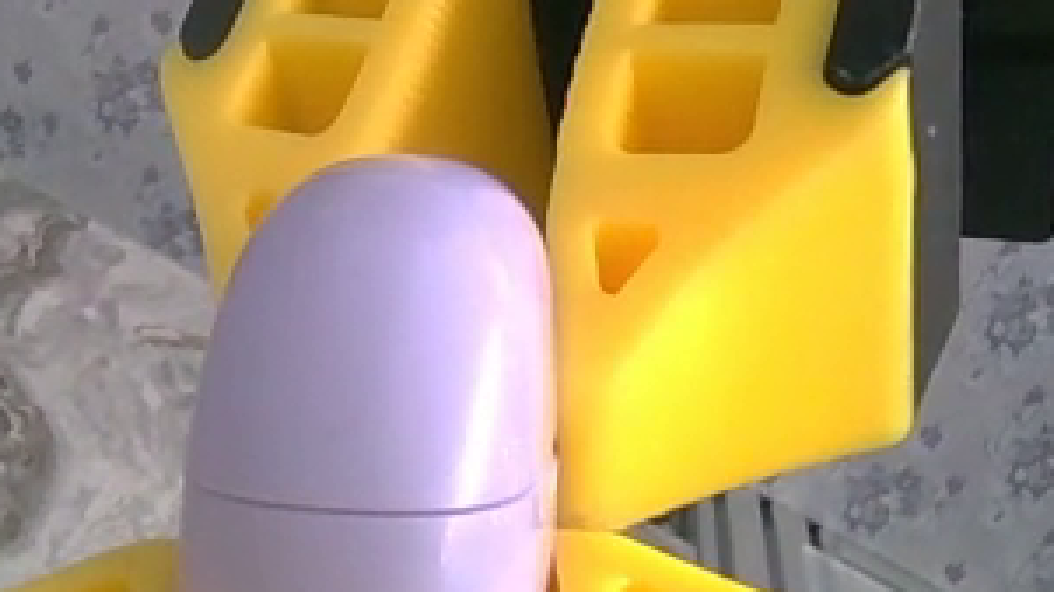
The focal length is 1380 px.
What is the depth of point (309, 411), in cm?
7.1
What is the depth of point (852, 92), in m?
0.096
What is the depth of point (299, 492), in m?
0.069
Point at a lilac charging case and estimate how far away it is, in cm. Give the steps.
Location: (369, 464)
Endpoints: (180, 536), (547, 557)
Apparent size = √((547 − 180)² + (557 − 536)²) = 368 px
Real size ≈ 1.9 cm
Depth = focal length × real size ÷ apparent size = 1380 × 1.9 ÷ 368 = 7.1 cm
